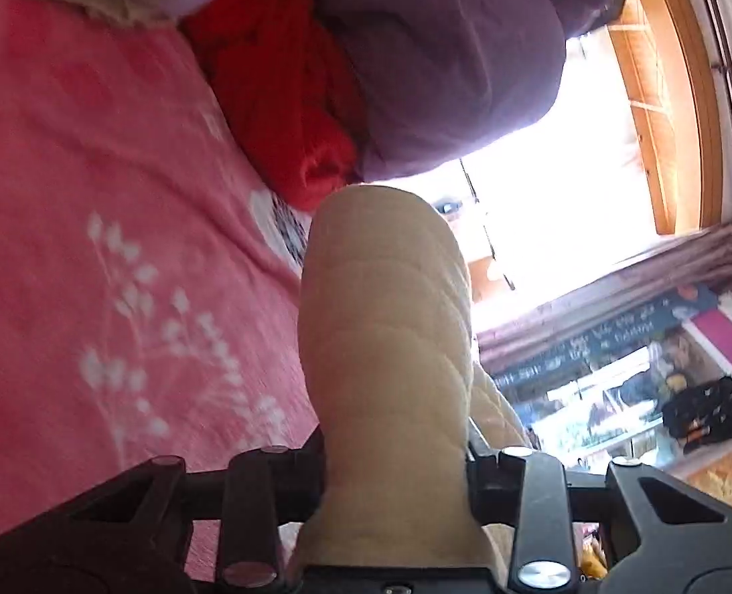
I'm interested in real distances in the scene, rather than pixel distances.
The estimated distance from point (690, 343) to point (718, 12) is 5.7 ft.
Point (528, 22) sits 1.8 ft from the camera.
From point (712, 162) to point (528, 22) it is 8.0 ft.
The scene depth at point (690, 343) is 7.0 ft.
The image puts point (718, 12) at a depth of 5.6 ft.
